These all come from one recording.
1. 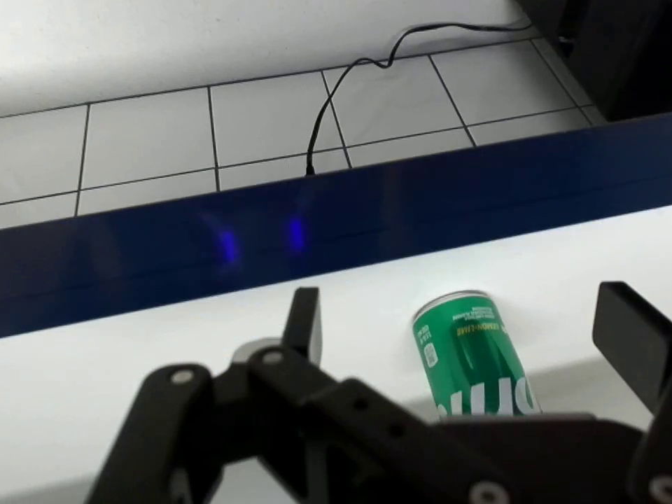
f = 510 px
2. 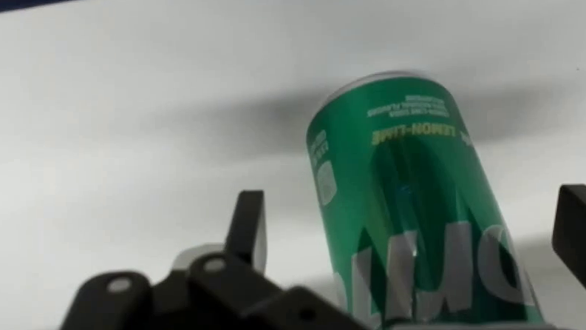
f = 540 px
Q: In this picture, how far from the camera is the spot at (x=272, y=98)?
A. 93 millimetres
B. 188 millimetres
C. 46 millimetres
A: B. 188 millimetres
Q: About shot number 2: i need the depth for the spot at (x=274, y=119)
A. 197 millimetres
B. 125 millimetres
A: A. 197 millimetres
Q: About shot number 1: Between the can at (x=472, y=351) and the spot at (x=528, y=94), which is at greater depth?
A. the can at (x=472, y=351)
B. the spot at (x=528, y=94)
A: B. the spot at (x=528, y=94)
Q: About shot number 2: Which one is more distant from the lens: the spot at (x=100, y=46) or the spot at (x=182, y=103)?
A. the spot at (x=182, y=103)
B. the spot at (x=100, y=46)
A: A. the spot at (x=182, y=103)
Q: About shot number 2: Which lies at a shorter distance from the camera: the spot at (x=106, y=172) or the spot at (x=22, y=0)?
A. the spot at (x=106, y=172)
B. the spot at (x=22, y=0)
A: B. the spot at (x=22, y=0)
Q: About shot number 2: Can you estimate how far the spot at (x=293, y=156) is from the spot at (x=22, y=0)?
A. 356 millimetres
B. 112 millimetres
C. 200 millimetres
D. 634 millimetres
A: B. 112 millimetres
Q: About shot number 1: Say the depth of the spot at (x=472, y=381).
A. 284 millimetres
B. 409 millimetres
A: A. 284 millimetres
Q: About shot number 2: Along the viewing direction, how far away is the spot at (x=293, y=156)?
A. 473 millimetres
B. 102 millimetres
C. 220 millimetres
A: C. 220 millimetres
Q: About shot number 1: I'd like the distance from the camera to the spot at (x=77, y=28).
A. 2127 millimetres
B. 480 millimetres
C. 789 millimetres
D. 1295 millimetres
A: C. 789 millimetres
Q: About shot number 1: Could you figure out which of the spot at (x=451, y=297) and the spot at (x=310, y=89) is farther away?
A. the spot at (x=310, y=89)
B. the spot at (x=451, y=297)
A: A. the spot at (x=310, y=89)
